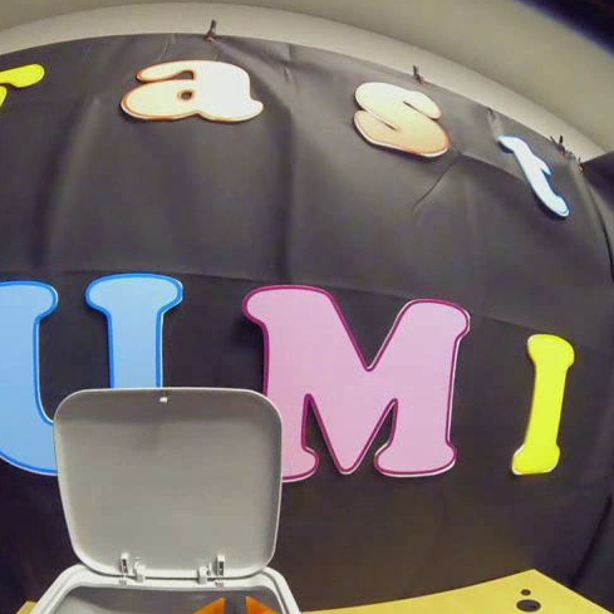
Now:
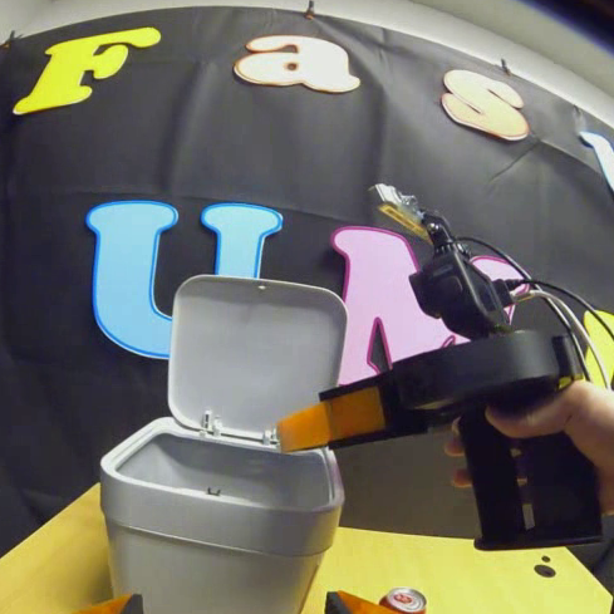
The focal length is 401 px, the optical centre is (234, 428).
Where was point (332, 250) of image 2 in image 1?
[245, 320]
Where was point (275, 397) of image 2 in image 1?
[202, 528]
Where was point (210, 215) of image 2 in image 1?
[96, 292]
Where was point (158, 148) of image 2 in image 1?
[32, 212]
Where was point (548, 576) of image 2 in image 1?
[534, 611]
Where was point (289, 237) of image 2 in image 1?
[193, 310]
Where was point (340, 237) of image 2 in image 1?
[254, 303]
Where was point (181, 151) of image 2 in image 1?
[58, 213]
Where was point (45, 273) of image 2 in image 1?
out of view
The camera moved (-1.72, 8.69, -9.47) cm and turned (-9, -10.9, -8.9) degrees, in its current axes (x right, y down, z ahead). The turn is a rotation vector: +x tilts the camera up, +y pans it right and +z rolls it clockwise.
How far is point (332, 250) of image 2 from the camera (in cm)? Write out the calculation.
Same point in image 1: (245, 320)
Lens distortion: too large to triangulate
Depth by eye ≈ 57.1 cm
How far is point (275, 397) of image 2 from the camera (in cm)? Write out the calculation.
Same point in image 1: (202, 528)
Lens distortion: too large to triangulate
Depth by eye ≈ 45.1 cm
